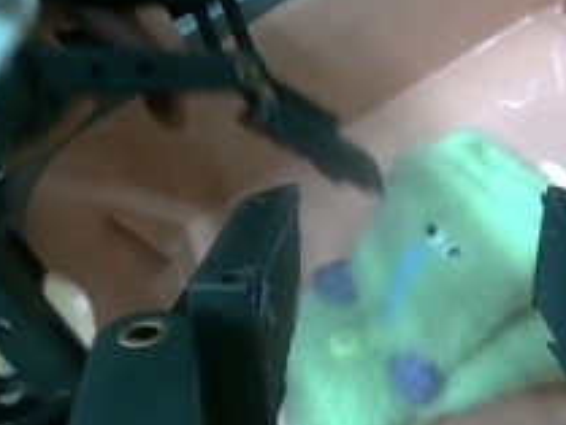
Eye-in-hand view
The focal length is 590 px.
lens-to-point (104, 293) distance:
24.4 centimeters
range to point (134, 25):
14.4 centimeters
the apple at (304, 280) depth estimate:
apple not found
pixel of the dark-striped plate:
can't see any dark-striped plate
